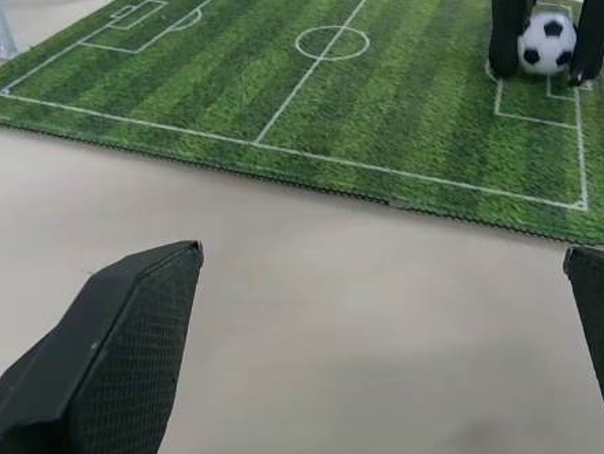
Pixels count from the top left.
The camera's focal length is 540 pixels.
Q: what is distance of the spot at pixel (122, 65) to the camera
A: Roughly 8.8 in from the viewpoint.
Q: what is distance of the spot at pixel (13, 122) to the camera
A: Roughly 7.6 in from the viewpoint.
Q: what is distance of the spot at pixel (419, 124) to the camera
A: Roughly 7.3 in from the viewpoint.
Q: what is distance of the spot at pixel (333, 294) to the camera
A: Roughly 5.2 in from the viewpoint.
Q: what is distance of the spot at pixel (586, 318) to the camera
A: Roughly 3.6 in from the viewpoint.
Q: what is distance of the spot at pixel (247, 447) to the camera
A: Roughly 4.0 in from the viewpoint.
